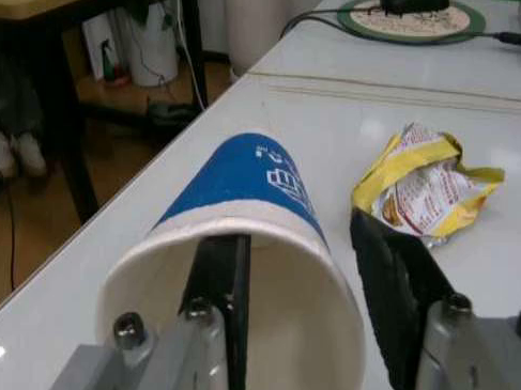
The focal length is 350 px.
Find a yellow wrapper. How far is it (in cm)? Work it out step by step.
Location: (416, 188)
Endpoints: (381, 155), (474, 219)
Span in the image = √((474 - 381)² + (219 - 155)²) = 113 px
Actual span ≈ 7.4 cm
Depth = focal length × actual span / span in the image = 350 × 7.4 / 113 = 22.9 cm
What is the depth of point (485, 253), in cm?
21.6
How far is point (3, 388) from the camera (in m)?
0.172
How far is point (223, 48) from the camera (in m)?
2.711
